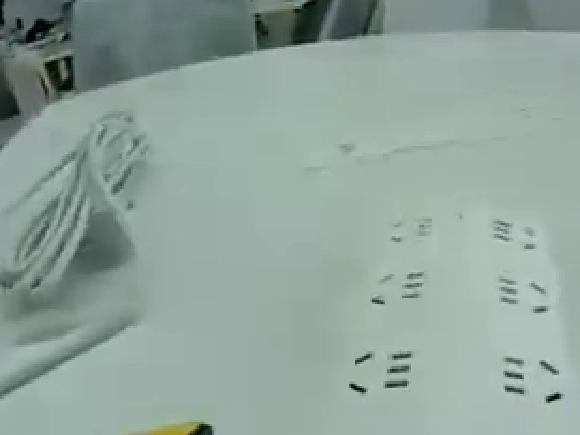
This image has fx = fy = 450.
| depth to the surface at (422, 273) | 18.8 centimeters |
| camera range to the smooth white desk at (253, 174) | 37.7 centimeters |
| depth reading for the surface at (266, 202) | 33.1 centimeters |
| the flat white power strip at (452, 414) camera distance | 12.5 centimeters |
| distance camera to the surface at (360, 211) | 30.3 centimeters |
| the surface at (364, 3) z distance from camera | 158.2 centimeters |
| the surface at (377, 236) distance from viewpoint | 27.3 centimeters |
